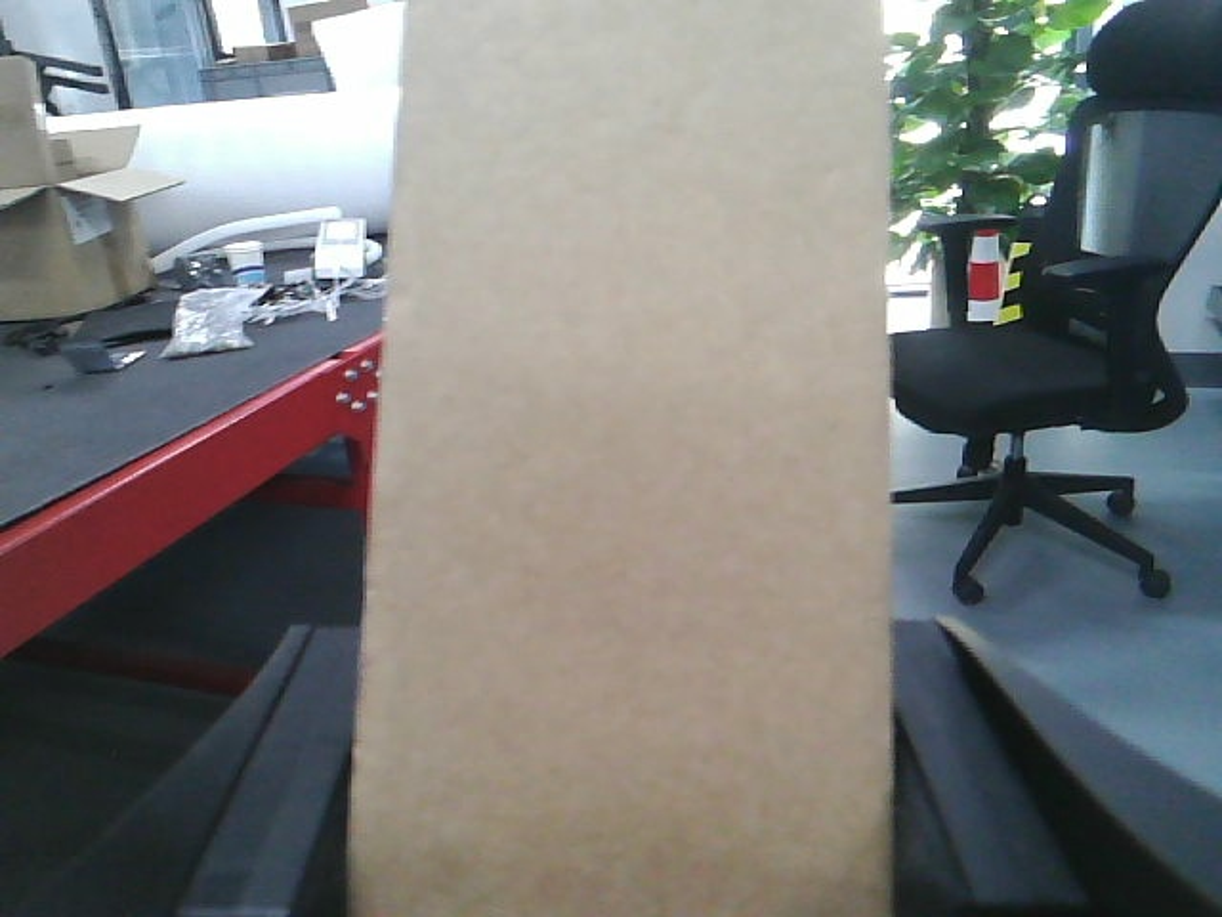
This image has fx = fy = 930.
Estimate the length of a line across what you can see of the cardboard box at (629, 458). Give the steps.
True span ~ 5.0 cm
Edges: (375, 458), (886, 458)
Span in the image = 886 - 375 = 511 px
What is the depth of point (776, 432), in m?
0.082
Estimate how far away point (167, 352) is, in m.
1.447
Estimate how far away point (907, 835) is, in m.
0.077
